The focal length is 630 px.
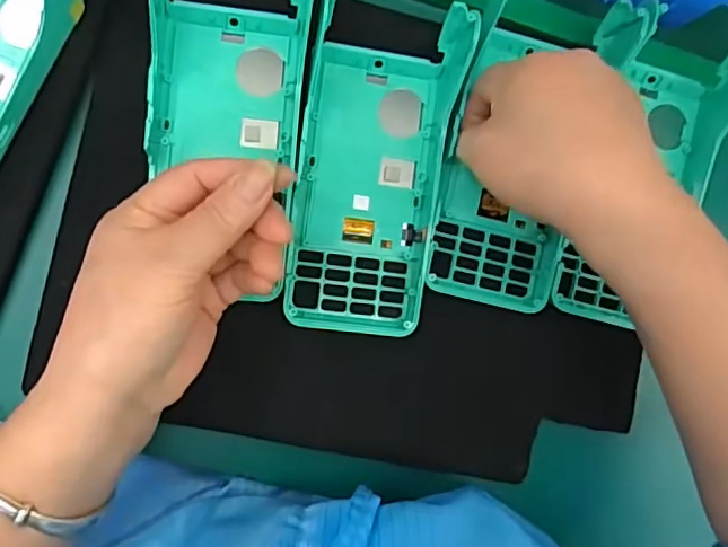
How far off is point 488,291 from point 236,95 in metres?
0.177

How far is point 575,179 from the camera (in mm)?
262

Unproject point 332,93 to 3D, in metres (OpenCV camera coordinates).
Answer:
(-0.018, -0.100, 0.348)

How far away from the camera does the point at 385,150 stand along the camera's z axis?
0.355m

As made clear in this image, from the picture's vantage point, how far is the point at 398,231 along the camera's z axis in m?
0.355

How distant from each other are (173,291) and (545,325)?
0.687 feet

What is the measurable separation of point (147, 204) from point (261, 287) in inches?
2.34

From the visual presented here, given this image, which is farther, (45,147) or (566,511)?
(566,511)

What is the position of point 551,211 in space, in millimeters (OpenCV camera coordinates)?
(79, -26, 269)

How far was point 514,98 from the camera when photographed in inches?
11.06

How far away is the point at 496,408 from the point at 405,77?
0.195m

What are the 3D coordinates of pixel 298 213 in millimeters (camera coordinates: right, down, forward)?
(-36, -33, 343)

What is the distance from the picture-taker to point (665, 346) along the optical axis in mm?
261

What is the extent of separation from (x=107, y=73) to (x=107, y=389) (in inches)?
6.99

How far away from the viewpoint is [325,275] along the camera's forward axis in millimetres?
350

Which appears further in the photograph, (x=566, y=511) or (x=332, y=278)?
(x=566, y=511)

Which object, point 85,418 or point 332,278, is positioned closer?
point 85,418

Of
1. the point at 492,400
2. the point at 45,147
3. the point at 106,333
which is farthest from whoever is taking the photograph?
the point at 492,400

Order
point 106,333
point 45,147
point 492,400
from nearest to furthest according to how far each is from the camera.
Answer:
1. point 106,333
2. point 45,147
3. point 492,400

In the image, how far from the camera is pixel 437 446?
0.361 meters

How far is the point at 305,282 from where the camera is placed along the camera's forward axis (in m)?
0.347

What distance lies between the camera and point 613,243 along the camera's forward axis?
0.260 metres

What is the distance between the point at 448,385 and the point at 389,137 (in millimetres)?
144
